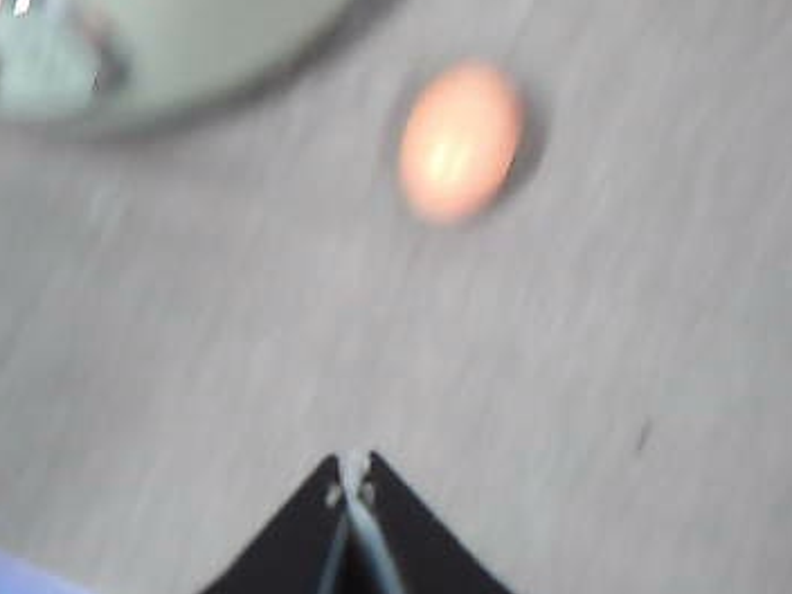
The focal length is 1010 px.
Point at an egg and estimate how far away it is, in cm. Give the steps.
Position in the image: (466, 118)
Edges: (409, 123), (511, 164)
Apparent size = √((511 − 409)² + (164 − 123)²) = 110 px
True size ≈ 4.2 cm
Depth = focal length × true size ÷ apparent size = 1010 × 4.2 ÷ 110 = 38.6 cm
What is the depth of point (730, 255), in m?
0.37
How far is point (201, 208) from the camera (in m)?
0.43
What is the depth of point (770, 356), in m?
0.35
